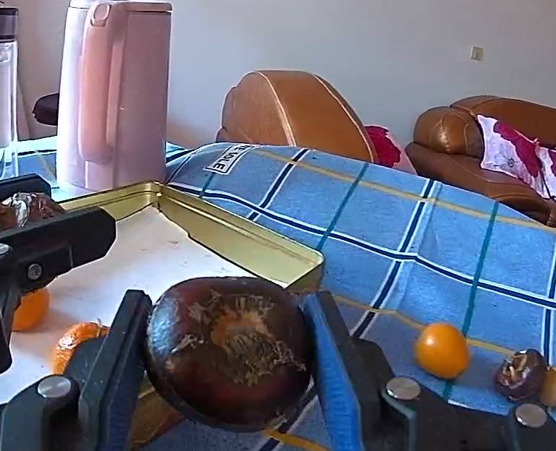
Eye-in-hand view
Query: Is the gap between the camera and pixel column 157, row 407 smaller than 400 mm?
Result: Yes.
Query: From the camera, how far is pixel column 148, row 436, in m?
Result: 0.204
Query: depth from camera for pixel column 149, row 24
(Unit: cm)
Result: 42.7
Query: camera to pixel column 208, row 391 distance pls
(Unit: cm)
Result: 9.2
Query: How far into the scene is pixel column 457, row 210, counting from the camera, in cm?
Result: 43.5
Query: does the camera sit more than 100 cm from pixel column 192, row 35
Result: Yes.
